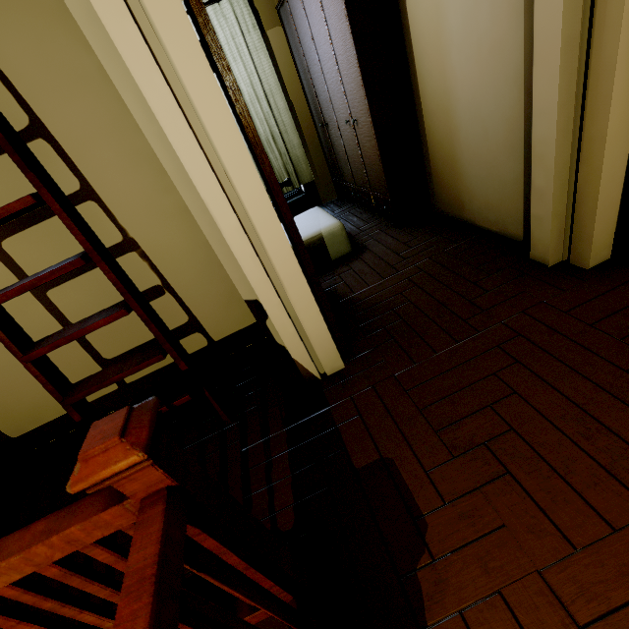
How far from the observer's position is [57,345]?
1608 millimetres

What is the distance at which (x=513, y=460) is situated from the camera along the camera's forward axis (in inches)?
50.7

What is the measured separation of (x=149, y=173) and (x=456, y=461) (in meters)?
2.26

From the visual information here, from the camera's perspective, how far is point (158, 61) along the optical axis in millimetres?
1154

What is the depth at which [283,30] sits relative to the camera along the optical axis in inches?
156

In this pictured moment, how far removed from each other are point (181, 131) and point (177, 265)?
3.68ft

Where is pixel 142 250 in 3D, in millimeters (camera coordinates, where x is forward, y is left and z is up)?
(2094, 1142, 429)

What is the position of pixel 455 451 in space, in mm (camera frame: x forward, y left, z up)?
(1396, -626, -609)

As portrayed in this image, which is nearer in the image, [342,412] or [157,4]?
[157,4]

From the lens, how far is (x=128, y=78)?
115 centimetres

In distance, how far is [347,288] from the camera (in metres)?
2.81

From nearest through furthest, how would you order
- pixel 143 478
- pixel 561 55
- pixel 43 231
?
pixel 143 478, pixel 561 55, pixel 43 231

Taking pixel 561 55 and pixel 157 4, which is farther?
pixel 561 55

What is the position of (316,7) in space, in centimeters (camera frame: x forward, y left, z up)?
(288, -2, 282)

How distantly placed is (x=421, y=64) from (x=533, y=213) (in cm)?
159

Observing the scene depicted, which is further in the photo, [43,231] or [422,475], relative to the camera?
[43,231]

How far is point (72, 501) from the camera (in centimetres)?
200

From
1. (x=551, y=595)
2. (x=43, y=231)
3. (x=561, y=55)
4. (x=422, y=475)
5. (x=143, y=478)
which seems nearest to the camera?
(x=143, y=478)

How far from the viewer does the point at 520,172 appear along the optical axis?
84.4 inches

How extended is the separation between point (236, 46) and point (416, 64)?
8.11 feet

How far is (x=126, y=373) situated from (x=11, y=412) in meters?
1.51

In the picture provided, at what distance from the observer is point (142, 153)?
1.85 m

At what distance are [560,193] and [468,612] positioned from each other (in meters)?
2.09
